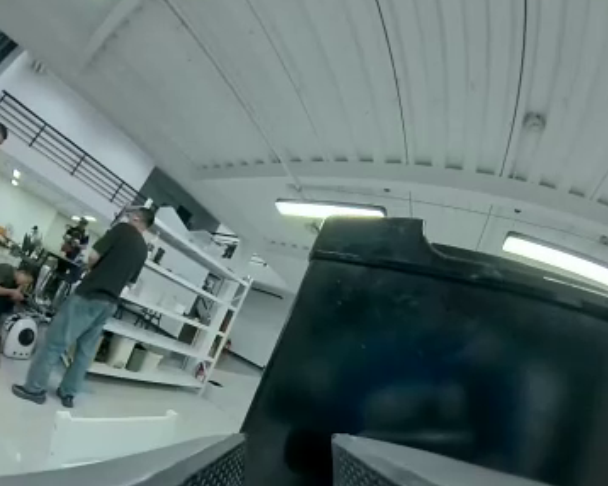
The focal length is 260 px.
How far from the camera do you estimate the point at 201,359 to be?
339.4 cm

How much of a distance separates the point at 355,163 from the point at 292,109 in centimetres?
71.3

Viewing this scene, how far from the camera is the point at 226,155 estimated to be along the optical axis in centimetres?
302.9

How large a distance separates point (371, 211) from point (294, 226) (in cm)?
187.1

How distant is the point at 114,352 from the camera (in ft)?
7.299

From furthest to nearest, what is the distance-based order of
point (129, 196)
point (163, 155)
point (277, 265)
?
point (129, 196) > point (277, 265) > point (163, 155)

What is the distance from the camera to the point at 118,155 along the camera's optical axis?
5888 mm

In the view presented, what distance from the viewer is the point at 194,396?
10.196ft

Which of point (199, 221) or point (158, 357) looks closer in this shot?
point (158, 357)

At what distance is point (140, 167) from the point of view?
6412 mm

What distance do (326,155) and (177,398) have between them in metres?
3.426

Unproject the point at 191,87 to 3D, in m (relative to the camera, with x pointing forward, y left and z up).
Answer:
(2.235, 1.018, 1.510)

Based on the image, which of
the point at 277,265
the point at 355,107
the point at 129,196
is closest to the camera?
the point at 355,107

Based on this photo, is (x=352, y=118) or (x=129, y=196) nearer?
(x=352, y=118)

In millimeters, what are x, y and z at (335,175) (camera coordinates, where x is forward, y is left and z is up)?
(2389, -285, 616)

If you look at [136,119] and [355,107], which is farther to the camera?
[136,119]

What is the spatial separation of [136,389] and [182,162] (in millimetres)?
2986

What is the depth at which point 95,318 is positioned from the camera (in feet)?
5.263

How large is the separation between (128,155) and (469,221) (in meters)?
7.620

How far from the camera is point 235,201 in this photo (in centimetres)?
397.6

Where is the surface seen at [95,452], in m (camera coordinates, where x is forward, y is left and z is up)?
(0.363, 0.505, -0.467)

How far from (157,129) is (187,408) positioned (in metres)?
3.528

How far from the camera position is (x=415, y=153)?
2018 mm
